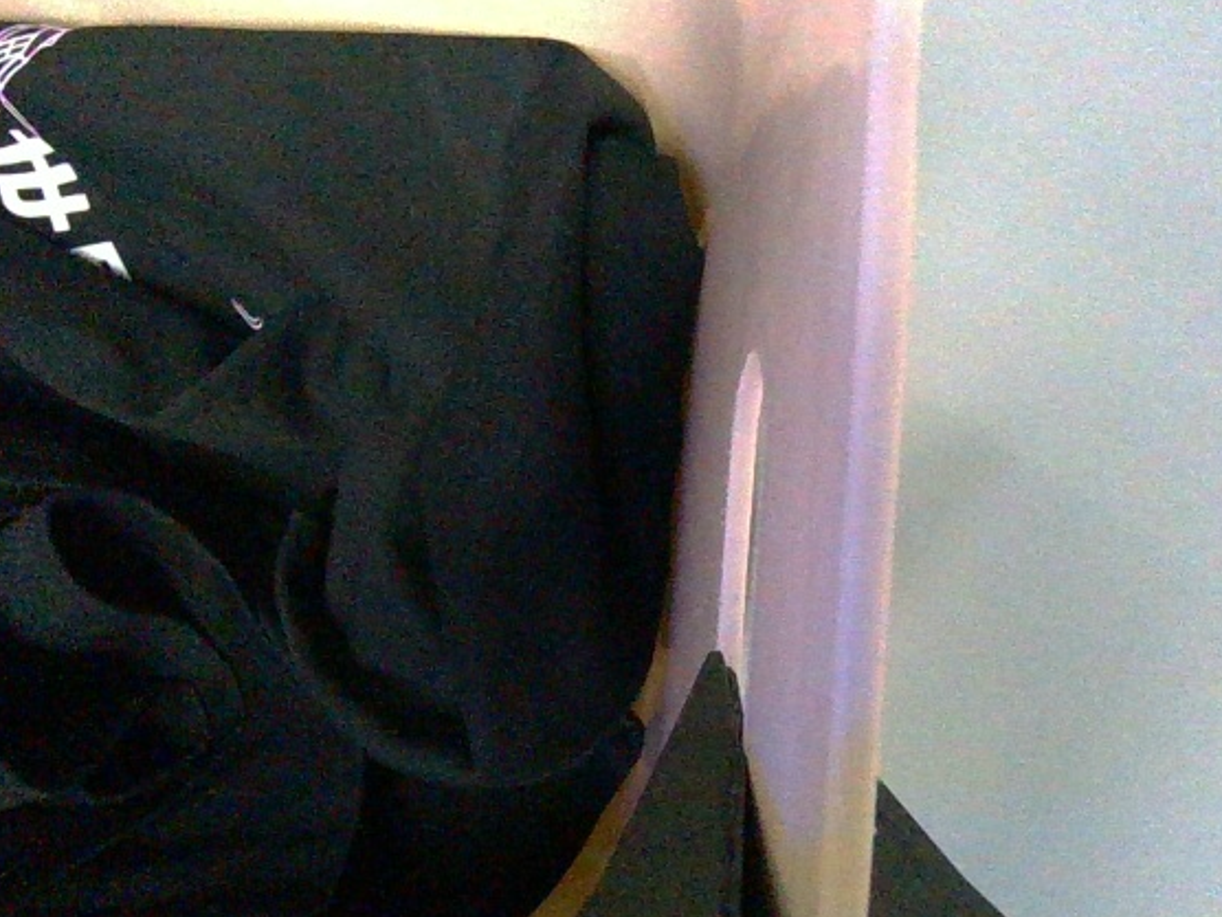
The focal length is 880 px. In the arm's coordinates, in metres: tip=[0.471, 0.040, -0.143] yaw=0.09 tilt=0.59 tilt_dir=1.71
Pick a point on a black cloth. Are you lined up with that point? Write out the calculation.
Black cloth: at (365, 423)
Where the gripper would land: (688, 587)
Offset right in the image ≈ -0.081 m
Offset up in the image ≈ 0.042 m
Image right, in the arm's axes = (cos(yaw), sin(yaw)) = (cos(0.09), sin(0.09)) = (0.996, 0.090)
Image up, in the arm's axes = (-sin(yaw), cos(yaw)) = (-0.090, 0.996)
Move = offset right × image right + offset up × image up = -0.081 × (0.996, 0.090) + 0.042 × (-0.090, 0.996) = (-0.084, 0.035) m
New position = tip + move = (0.471, 0.040) + (-0.084, 0.035) = (0.387, 0.075) m
Distance to move = √((-0.084)² + 0.035²) = 0.091 m
Lined up (within 0.02 m)? 0.091 ≥ 0.02, so no
